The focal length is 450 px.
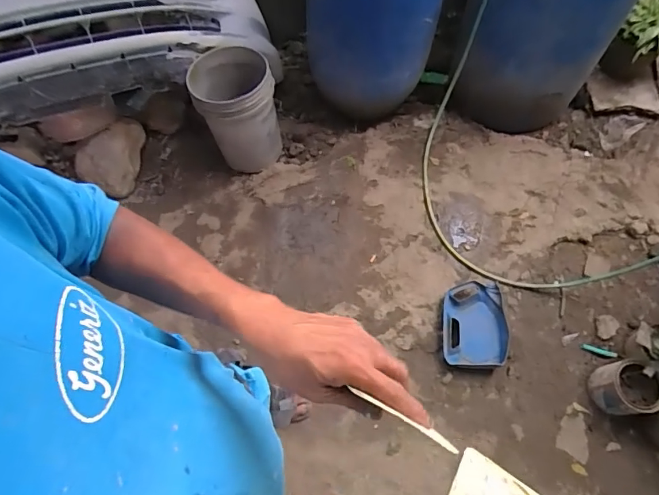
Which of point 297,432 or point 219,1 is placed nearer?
point 297,432

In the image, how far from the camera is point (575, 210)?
70.26 inches

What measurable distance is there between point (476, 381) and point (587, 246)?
0.703 meters

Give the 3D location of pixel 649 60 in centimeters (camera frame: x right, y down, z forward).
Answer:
(148.2, -86.7, 206.8)

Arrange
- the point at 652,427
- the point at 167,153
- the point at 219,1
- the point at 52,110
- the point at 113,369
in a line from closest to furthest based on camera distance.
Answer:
the point at 113,369 < the point at 652,427 < the point at 52,110 < the point at 219,1 < the point at 167,153

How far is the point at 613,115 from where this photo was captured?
6.689 ft

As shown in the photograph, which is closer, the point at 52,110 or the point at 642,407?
the point at 642,407

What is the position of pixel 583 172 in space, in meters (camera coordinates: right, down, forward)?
(1.069, -0.314, 1.881)

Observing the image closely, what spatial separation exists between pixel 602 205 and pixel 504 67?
683 millimetres

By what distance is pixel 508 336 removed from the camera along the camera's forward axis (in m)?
1.529

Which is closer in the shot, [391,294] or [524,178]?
[391,294]

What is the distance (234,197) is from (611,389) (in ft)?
5.035

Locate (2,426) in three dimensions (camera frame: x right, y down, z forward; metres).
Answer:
(-0.163, 0.090, 0.223)

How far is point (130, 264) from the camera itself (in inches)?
16.54

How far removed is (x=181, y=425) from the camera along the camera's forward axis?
0.346 metres

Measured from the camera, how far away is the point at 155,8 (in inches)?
66.32

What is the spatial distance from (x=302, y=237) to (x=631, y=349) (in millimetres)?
1253

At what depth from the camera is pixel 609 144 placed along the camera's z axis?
1967mm

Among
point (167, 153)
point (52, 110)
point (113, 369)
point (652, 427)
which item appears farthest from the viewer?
point (167, 153)

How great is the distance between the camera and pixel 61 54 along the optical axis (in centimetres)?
151.2

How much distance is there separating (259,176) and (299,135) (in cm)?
31.2

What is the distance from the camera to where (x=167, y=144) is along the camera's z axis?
6.580 feet

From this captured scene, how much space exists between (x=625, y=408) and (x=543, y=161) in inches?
39.50
